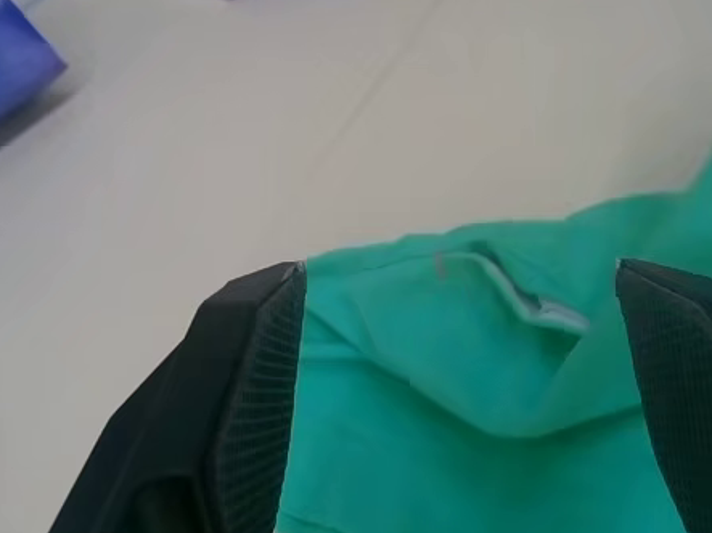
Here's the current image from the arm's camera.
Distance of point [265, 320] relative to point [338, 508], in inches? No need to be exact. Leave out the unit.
5
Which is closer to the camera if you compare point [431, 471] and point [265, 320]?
point [265, 320]
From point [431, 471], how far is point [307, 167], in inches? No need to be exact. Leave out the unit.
7
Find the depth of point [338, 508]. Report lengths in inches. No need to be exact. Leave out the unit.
8
